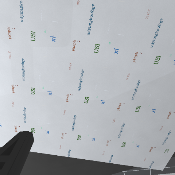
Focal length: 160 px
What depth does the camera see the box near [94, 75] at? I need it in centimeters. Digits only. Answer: 15.8
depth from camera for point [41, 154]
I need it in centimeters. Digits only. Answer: 29.5
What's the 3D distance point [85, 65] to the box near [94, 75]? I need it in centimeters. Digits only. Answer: 1.4
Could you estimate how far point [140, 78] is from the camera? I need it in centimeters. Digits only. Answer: 15.6
